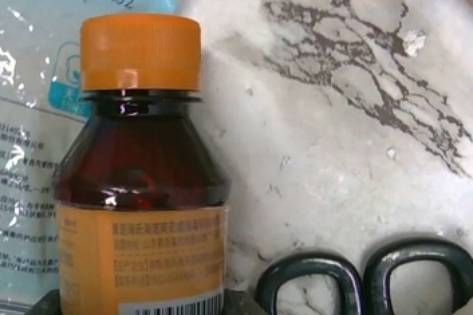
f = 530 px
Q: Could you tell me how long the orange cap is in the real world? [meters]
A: 0.026m
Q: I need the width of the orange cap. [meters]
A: 0.015m
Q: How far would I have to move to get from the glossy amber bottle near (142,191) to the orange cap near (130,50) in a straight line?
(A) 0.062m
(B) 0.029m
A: B
